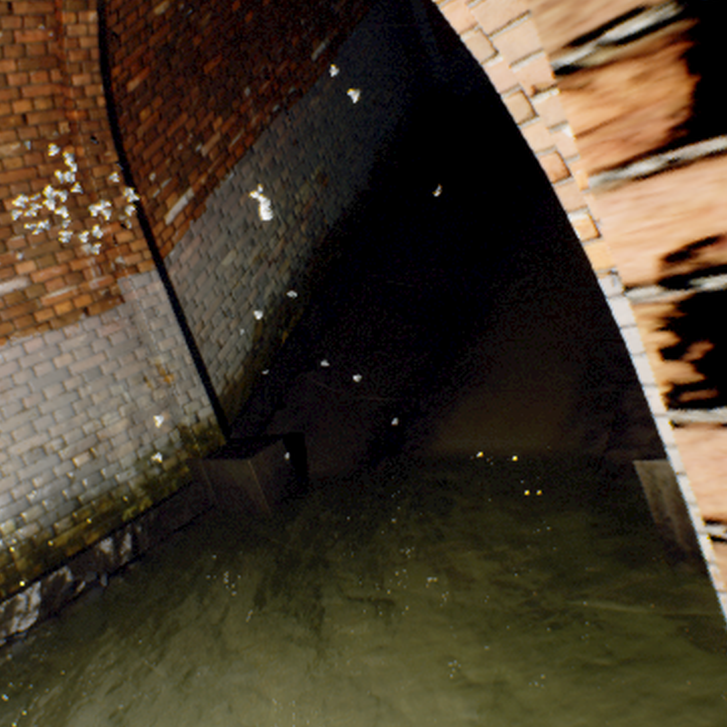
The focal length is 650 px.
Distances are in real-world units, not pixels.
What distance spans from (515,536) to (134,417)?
301 centimetres

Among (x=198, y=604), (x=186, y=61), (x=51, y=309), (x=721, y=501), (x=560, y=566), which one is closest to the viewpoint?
(x=721, y=501)

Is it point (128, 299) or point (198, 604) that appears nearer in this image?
point (198, 604)

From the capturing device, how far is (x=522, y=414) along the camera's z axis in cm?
452

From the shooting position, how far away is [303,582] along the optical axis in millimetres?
4356

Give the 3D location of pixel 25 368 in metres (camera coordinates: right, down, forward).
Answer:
(-2.47, 0.03, 4.51)

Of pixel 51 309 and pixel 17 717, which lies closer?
pixel 17 717

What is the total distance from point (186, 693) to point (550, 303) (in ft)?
12.0

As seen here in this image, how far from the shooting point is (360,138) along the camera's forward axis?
7.28m

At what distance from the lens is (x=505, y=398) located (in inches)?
186

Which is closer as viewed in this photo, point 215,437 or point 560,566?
point 560,566

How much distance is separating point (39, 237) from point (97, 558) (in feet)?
7.92

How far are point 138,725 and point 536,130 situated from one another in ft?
11.7

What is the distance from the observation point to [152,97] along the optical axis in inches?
207

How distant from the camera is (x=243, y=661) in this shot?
3.90 m

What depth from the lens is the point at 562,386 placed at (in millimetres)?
4461

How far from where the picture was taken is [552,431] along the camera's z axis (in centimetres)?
425

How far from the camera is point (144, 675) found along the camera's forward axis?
3.90 metres

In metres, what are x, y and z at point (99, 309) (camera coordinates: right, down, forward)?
(-2.10, -0.43, 4.93)

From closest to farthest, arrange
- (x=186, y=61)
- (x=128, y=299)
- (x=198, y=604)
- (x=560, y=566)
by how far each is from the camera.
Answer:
(x=560, y=566) → (x=198, y=604) → (x=128, y=299) → (x=186, y=61)

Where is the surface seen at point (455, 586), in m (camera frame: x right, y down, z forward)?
(0.51, 1.28, 3.91)

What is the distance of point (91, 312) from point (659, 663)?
167 inches

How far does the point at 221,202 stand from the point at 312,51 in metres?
2.31
